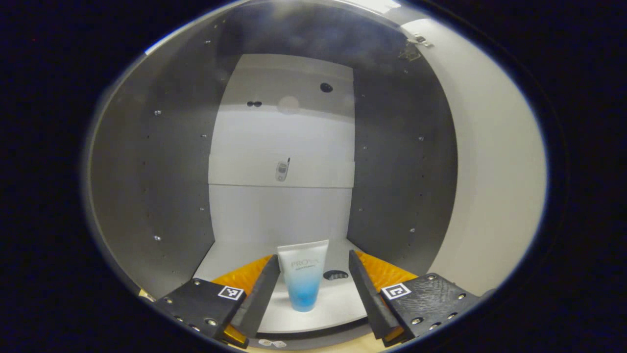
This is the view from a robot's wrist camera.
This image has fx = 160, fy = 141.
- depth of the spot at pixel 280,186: 35.9 cm
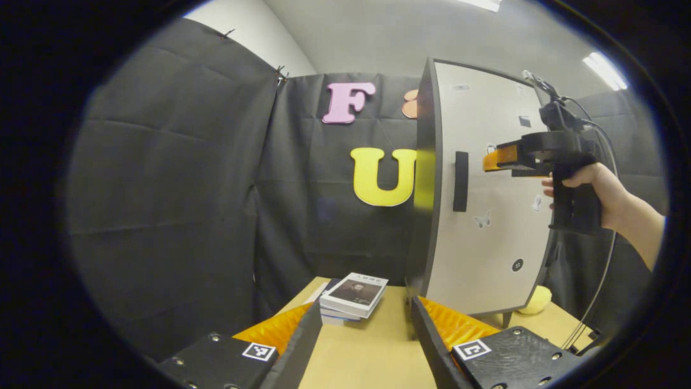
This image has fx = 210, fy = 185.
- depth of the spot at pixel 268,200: 100.7 cm
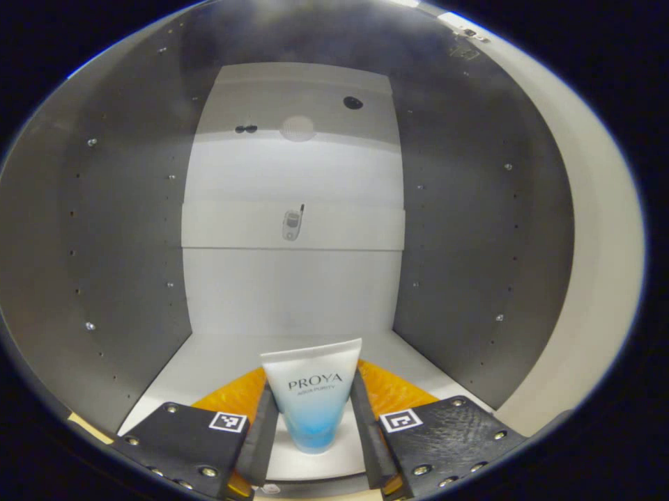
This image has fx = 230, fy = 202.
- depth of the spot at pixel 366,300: 36.5 cm
